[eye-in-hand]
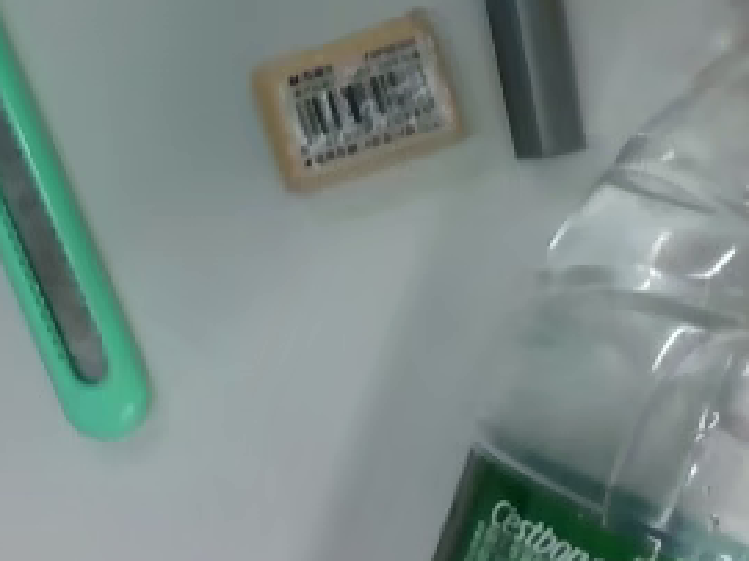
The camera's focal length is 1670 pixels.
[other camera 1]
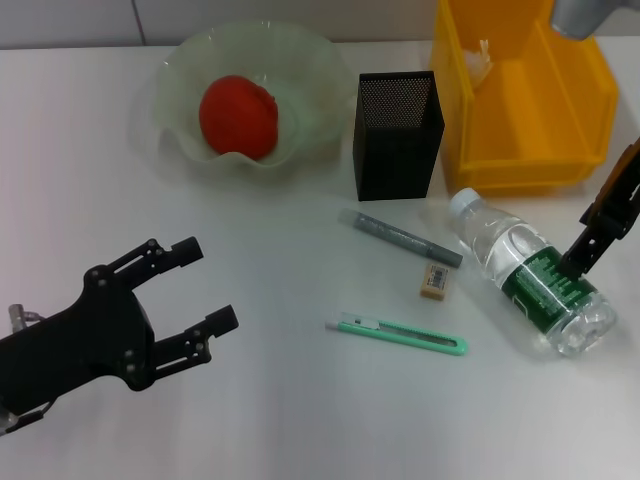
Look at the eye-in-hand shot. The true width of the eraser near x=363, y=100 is 0.9 inches.
